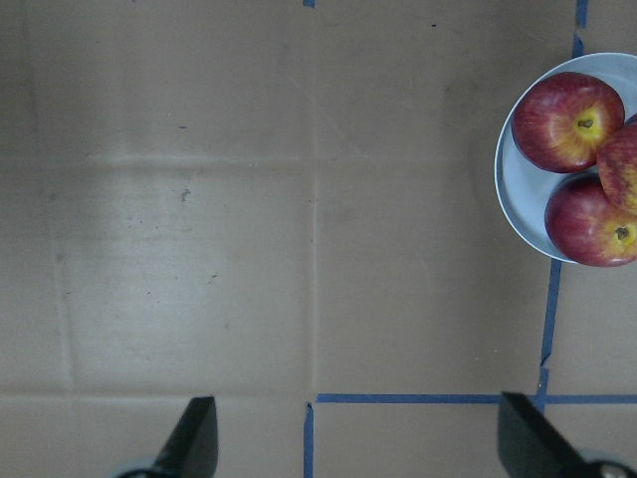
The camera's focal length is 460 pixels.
Query: how far is the spot at pixel (x=86, y=194) from the plate at (x=518, y=189) in real life
Use cm.
Result: 39.8 cm
Query: Report the point-to-point distance between the spot at pixel (x=507, y=370) and the spot at pixel (x=99, y=269). Use cm.
Result: 41.4 cm
Query: In this picture, how far from the camera is the plate at (x=518, y=189), in cm?
Result: 41.8 cm
Query: I need to know: is the spot at pixel (x=258, y=398) nearer the camera than the spot at pixel (x=550, y=239) is?
Result: nope
Query: How far away does the spot at pixel (x=507, y=370) sit from the point where this was shot, in cm?
Result: 46.2 cm
